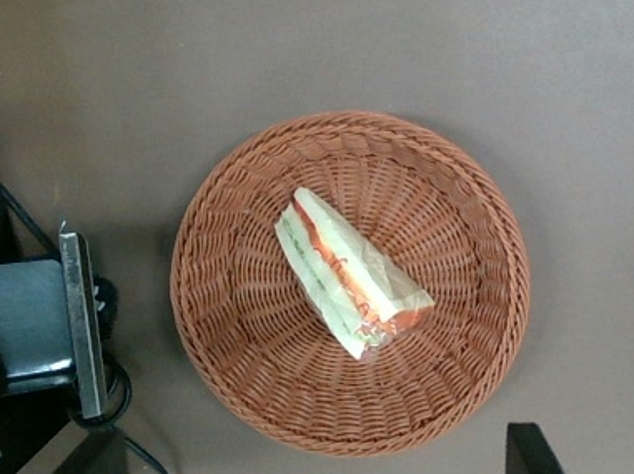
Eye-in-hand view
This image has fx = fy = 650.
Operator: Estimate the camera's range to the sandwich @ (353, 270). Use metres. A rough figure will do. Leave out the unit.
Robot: 0.48
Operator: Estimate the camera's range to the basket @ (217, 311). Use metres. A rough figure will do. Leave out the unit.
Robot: 0.56
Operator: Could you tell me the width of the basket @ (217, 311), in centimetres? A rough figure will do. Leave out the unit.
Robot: 29
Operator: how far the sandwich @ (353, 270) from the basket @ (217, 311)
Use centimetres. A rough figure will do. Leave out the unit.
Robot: 15
